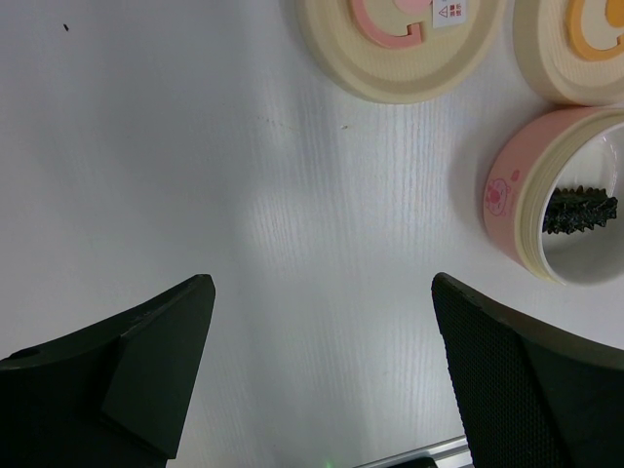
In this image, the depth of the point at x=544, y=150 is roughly 22.2 centimeters.
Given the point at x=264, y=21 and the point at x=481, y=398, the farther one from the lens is the point at x=264, y=21.
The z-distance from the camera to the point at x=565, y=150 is 21.4 centimeters.
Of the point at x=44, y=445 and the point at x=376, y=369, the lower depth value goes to the point at x=44, y=445.
